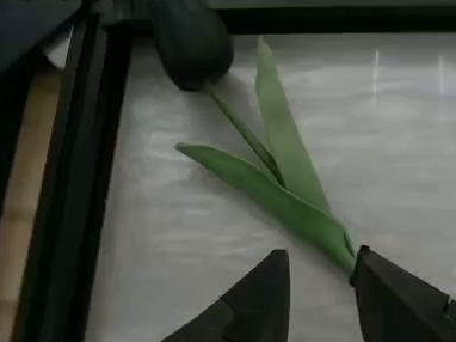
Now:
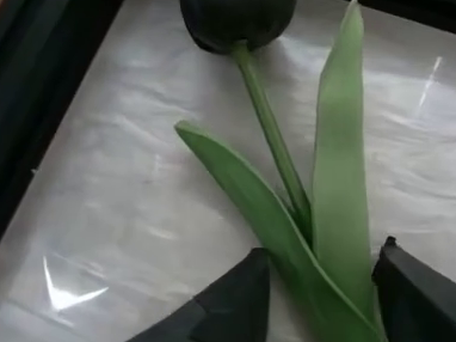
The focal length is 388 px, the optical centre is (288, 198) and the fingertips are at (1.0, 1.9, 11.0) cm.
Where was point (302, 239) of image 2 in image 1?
[279, 186]
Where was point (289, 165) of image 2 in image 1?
[261, 143]
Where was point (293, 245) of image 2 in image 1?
[277, 193]
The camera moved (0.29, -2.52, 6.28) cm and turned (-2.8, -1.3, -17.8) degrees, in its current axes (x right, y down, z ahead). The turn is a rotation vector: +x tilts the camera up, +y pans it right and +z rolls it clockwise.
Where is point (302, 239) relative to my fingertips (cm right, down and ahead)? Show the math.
Same point in image 1: (279, 186)
Lens distortion: small
Corrected for the turn = (279, 186) rotated by (2.8, 1.3, 17.8) degrees = (295, 166)
Disparity in y = 166 − 239 = -73 px
Pixels from centre = 166 − 198 = -32 px
Depth = (focal length × move down − pixels from centre × move ahead) / disparity = (388 × (-2.52) − (-32) × 6.28) / (-73) = (-977.76 − (-200.96)) / (-73) = -776.8 / (-73) = 10.6 cm
Right of the camera = (x − centre x) × depth / focal length = (302 − 288) × 10.6 / 388 = 0.4 cm
Down from the camera = (y − centre y) × depth / focal length = (239 − 198) × 10.6 / 388 = 1.1 cm
Offset = (right, down, depth) − fingertips = (0.4, 1.1, 10.6) − (1.0, 1.9, 11.0) = (-0.6, -0.8, -0.4) cm
Between the fingers? yes
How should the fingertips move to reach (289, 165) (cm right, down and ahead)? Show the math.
Same point in image 1: (261, 143)
Lens distortion: small
Corrected for the turn = (261, 143) rotated by (2.8, 1.3, 17.8) degrees = (291, 120)
Disparity in y = 120 − 165 = -45 px
Pixels from centre = 120 − 198 = -78 px
Depth = (focal length × move down − pixels from centre × move ahead) / disparity = (388 × (-2.52) − (-78) × 6.28) / (-45) = (-977.76 − (-489.84)) / (-45) = -487.92 / (-45) = 10.8 cm
Right of the camera = (x − centre x) × depth / focal length = (289 − 288) × 10.8 / 388 = 0.0 cm
Down from the camera = (y − centre y) × depth / focal length = (165 − 198) × 10.8 / 388 = -0.9 cm
Offset = (right, down, depth) − fingertips = (0.0, -0.9, 10.8) − (1.0, 1.9, 11.0) = (-1.0, -2.8, -0.2) cm
Between the fingers? no
